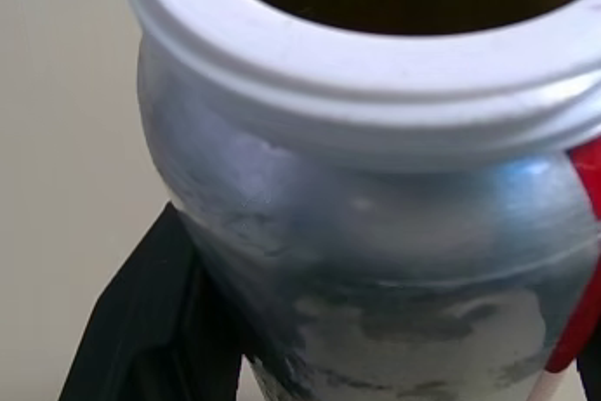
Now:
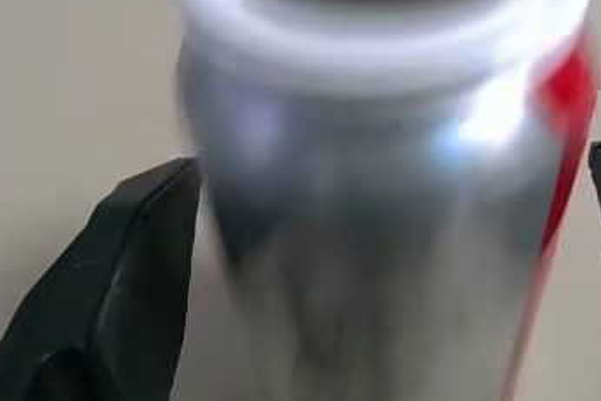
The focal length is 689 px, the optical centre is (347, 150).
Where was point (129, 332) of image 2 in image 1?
on the gripper
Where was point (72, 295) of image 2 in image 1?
on the gripper
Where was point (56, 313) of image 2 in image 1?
on the gripper
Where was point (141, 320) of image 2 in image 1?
on the gripper
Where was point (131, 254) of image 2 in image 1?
on the gripper
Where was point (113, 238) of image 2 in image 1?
on the gripper
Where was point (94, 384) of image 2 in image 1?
on the gripper
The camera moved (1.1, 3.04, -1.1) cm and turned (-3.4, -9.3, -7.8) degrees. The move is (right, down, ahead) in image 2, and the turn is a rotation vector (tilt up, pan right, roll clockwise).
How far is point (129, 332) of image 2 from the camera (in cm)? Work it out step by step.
Match in image 1: it moves with the camera, so can't triangulate
Depth ≈ 8.7 cm
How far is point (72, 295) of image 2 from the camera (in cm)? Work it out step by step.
Match in image 1: it moves with the camera, so can't triangulate
Depth ≈ 8.2 cm
